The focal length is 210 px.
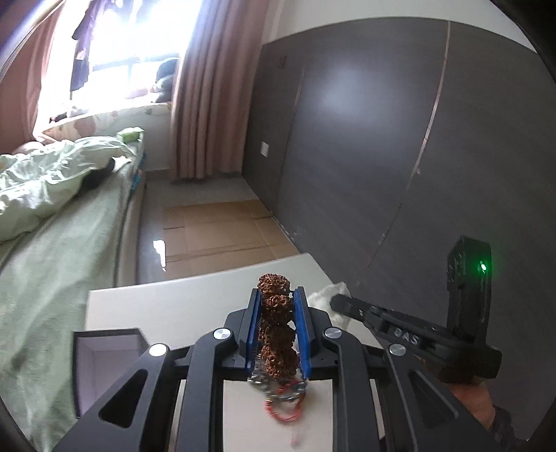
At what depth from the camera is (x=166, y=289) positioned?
0.311 meters

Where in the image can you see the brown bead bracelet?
[276,327]

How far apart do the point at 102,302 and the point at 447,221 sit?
775 millimetres

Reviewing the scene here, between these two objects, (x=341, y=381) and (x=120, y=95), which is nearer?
(x=341, y=381)

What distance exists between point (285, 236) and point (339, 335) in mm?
1154

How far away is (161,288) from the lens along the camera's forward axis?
1.015ft

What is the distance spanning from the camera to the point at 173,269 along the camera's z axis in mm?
891

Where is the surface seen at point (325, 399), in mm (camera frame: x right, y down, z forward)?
(62, 208, 214)

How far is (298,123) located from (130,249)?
0.962 metres

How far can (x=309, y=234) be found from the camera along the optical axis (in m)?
1.034

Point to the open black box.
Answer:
(104, 351)

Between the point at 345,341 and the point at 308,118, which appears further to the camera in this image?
the point at 308,118

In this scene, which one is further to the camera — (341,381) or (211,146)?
(211,146)

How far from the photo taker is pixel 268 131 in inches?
49.12

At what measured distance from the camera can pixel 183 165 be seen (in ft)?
4.719

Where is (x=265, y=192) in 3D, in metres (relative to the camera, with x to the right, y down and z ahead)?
(-0.085, -0.312, 1.429)

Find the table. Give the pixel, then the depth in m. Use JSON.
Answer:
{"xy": [167, 306], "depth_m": 0.287}

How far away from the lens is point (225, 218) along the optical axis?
127.4cm

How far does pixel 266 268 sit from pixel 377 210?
0.467 metres

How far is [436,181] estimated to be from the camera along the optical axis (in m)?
0.446
